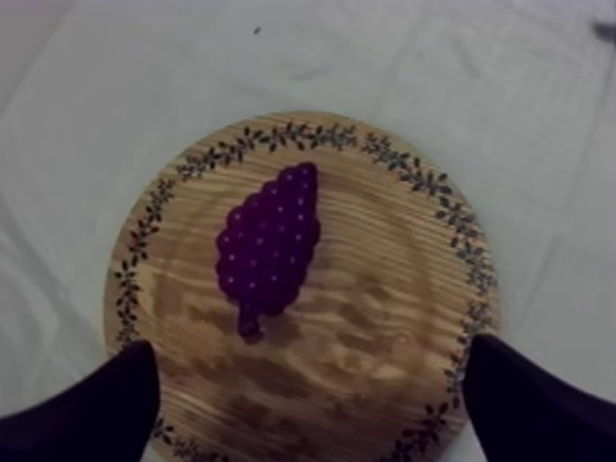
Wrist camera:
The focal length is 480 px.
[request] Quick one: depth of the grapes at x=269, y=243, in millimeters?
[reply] The grapes at x=269, y=243 has a depth from the camera of 371 mm.
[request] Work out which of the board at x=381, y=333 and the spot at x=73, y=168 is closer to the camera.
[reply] Looking at the board at x=381, y=333 and the spot at x=73, y=168, what sits nearer the lens is the board at x=381, y=333.
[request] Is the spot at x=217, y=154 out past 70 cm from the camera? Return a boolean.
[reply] false
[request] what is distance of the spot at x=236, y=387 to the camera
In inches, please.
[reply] From the lens, the spot at x=236, y=387 is about 14.5 in away.
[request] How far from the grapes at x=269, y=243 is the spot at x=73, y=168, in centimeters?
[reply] Between the spot at x=73, y=168 and the grapes at x=269, y=243, the distance is 24.3 cm.
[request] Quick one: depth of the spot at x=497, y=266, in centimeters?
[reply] The spot at x=497, y=266 appears at a camera distance of 34.7 cm.
